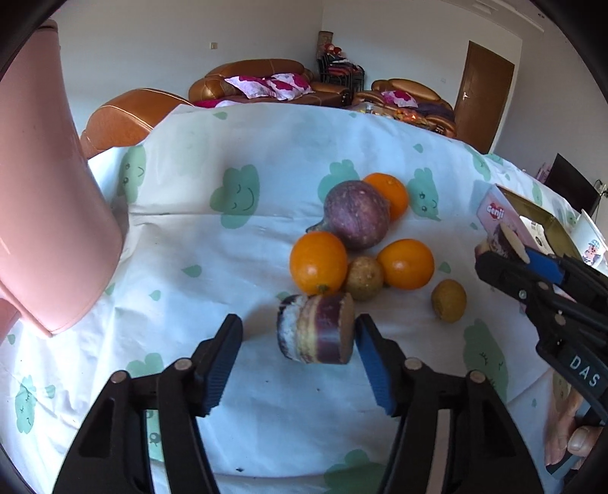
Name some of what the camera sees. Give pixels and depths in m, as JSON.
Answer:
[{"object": "stubby cylinder", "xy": [315, 328], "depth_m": 0.093}]

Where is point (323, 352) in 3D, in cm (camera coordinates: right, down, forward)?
(1.1, 3.9, 9.3)

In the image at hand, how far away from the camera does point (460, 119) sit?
109.44 inches

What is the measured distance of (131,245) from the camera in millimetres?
156

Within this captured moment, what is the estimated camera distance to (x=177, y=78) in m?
1.543

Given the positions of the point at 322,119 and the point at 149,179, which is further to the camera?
the point at 322,119

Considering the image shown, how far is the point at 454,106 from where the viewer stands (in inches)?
104.14

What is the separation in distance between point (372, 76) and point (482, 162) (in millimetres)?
4307

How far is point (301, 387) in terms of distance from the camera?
0.347ft

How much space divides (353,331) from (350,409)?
42 millimetres

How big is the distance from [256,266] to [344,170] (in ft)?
0.410

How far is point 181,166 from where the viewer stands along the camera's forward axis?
18.3cm

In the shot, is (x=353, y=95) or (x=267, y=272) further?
(x=353, y=95)

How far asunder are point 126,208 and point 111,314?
0.118 metres

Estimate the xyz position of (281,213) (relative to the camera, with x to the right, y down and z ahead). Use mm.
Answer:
(-13, -39, 196)

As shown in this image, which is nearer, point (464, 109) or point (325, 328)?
point (325, 328)

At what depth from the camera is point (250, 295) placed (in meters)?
0.139

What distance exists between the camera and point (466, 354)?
0.381 ft
